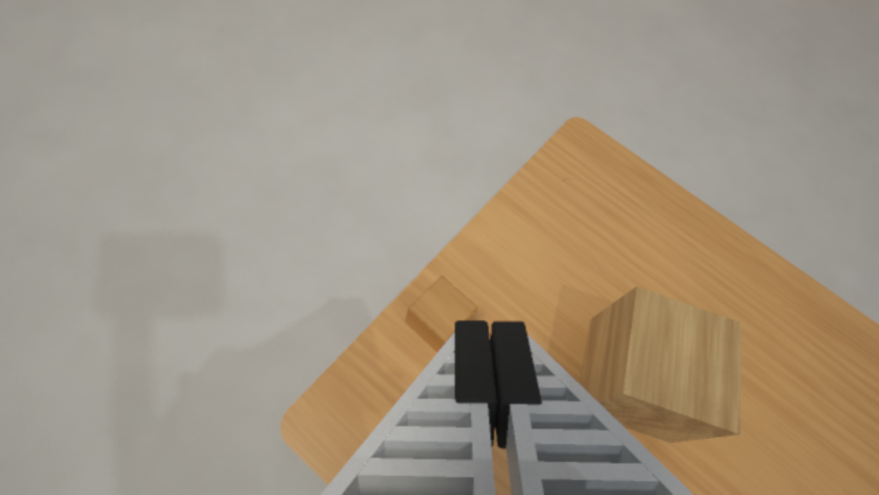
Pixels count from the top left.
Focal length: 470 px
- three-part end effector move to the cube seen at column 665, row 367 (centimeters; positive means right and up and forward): (8.1, -5.8, 5.6)
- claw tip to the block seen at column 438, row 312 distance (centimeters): 10.0
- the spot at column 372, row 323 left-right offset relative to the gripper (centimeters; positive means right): -4.9
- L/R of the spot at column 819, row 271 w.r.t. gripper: right
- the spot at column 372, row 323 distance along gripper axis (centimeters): 9.5
